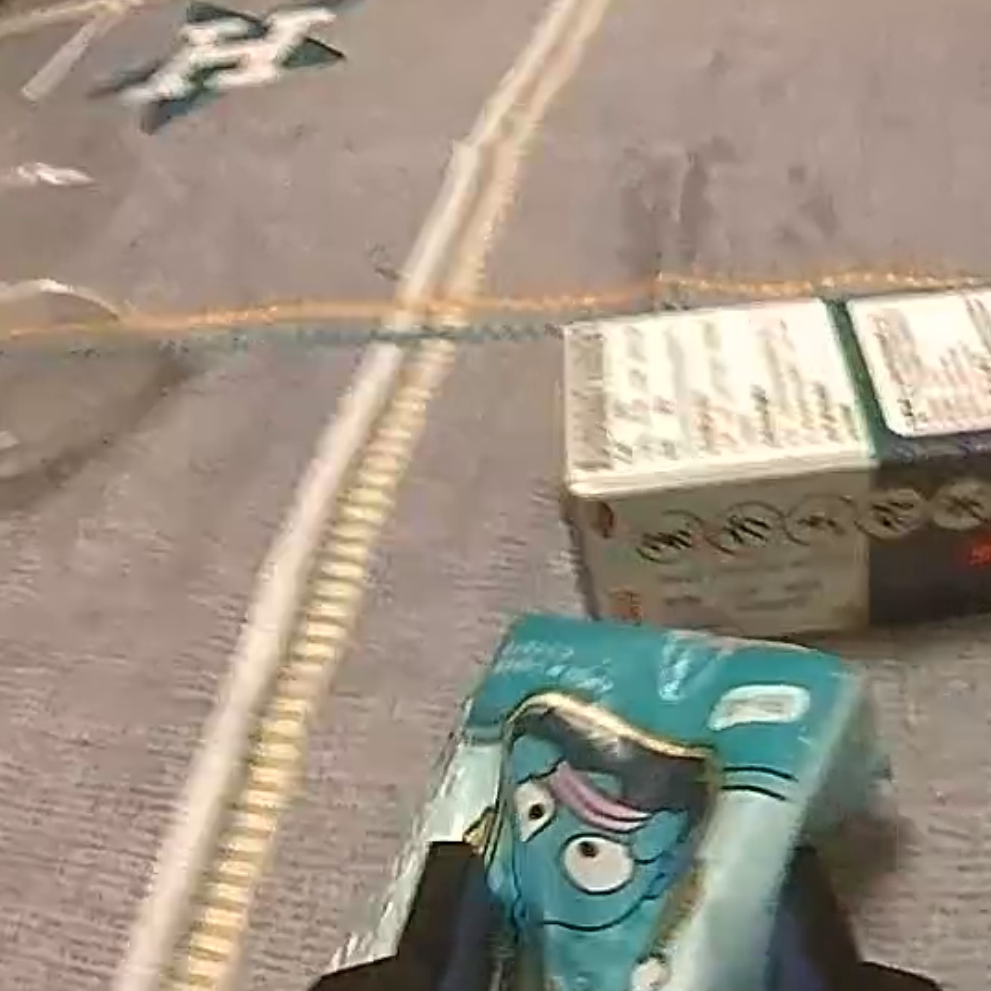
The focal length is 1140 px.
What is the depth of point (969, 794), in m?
0.14
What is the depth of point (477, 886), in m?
0.11
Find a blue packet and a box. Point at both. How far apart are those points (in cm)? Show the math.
Blue packet: at (636, 786), depth ≈ 12.0 cm
Box: at (821, 461), depth ≈ 14.0 cm
Gap across the image ≈ 4.4 cm
Depth gap = 14.0 - 12.0 = 2.0 cm
Distance = √(gap across the image² + depth gap²) = √(4.4² + 2.0²) = 4.8 cm
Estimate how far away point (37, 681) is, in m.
0.18
